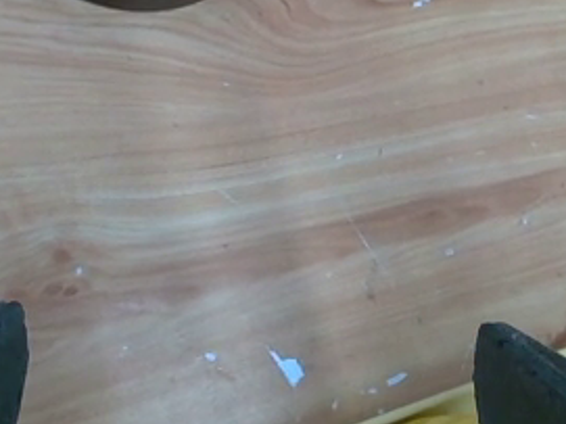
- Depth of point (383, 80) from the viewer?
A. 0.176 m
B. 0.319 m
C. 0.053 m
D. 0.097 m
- B
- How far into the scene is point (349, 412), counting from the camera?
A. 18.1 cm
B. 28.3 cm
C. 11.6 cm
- B
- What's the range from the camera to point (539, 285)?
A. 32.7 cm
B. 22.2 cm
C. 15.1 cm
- A
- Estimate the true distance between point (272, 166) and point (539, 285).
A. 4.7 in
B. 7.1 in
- A
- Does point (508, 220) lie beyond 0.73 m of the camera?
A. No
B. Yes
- A
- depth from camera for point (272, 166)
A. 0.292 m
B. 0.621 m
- A
